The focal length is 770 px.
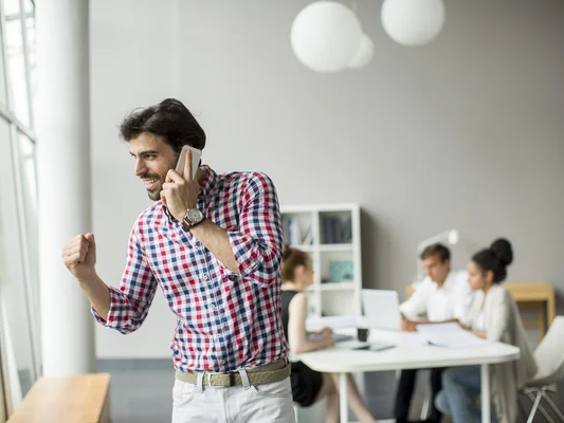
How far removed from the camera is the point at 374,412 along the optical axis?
5.79m

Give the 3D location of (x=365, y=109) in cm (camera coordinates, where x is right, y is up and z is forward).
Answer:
(90, 109, 828)

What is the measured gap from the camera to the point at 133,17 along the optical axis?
332 inches

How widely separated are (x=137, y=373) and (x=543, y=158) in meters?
4.82

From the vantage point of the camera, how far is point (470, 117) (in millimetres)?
8271

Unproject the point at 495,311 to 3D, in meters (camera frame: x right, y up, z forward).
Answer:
(1.26, -0.59, 4.56)

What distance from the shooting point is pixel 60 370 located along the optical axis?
491 cm

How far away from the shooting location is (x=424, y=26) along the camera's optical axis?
4.14 metres

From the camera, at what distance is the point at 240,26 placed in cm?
837

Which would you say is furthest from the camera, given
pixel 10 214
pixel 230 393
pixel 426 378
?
pixel 426 378

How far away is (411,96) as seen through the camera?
27.1ft

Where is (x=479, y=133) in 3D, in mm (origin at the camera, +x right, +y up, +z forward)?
(2122, 834, 8262)

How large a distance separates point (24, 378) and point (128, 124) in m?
3.43

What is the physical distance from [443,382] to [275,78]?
451 cm

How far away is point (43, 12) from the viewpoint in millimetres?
4917

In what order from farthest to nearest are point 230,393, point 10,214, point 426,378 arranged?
1. point 426,378
2. point 10,214
3. point 230,393

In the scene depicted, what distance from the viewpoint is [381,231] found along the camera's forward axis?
8202 mm

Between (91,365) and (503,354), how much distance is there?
8.54 feet

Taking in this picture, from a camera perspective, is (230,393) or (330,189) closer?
(230,393)

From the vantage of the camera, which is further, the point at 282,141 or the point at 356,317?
the point at 282,141

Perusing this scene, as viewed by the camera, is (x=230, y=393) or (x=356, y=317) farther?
(x=356, y=317)

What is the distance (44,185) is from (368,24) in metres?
4.49

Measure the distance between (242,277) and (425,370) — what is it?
619cm
